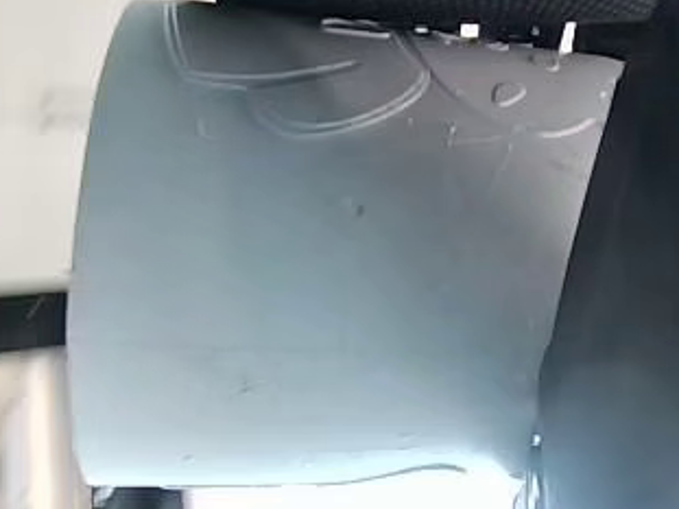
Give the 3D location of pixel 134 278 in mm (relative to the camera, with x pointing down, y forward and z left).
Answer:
(3, 81, 23)

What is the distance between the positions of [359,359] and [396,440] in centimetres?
1.1

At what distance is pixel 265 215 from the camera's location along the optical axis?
7.9cm

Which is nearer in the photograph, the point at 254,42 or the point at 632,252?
the point at 632,252

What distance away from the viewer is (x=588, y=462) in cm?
6.3

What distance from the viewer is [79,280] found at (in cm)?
8.1

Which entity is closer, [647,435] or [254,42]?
[647,435]

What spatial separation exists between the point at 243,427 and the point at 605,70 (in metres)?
0.065

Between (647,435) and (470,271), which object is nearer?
(647,435)

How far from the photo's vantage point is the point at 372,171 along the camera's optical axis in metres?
0.079

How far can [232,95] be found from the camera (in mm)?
82

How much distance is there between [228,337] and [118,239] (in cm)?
1.7

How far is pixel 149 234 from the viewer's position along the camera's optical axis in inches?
3.18

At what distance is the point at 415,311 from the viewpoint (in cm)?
7.7

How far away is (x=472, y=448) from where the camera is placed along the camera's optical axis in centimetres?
7.9

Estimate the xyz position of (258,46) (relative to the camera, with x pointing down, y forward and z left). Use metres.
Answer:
(-0.027, 0.084, 0.010)

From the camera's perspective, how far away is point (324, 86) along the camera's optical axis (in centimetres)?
8.2

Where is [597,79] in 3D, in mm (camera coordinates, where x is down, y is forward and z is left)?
(-23, 82, -34)

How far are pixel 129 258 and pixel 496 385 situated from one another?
1.78 inches
